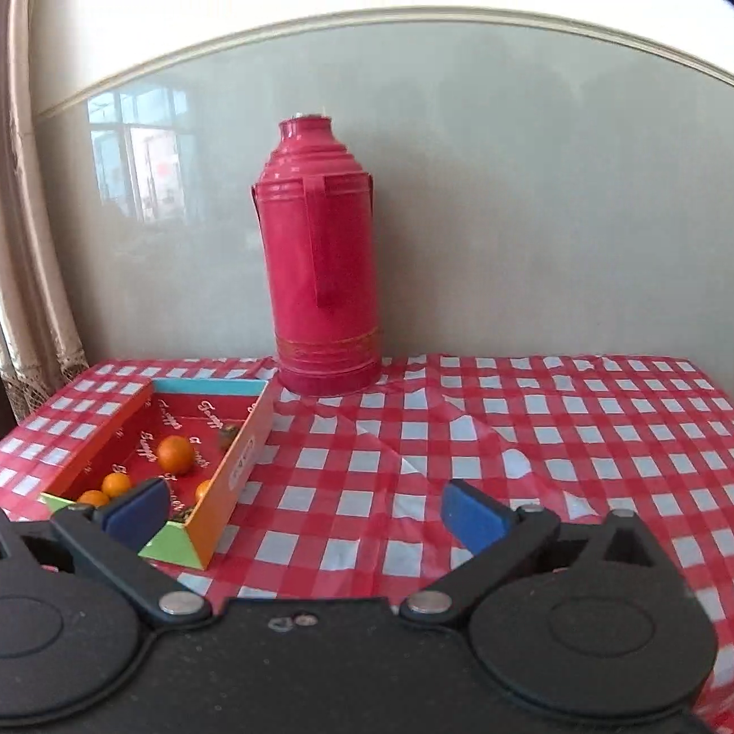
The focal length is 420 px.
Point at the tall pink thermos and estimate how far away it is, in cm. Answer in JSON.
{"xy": [320, 254], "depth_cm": 44.2}
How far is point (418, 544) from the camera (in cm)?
31.4
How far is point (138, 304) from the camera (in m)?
0.727
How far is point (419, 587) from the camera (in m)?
0.277
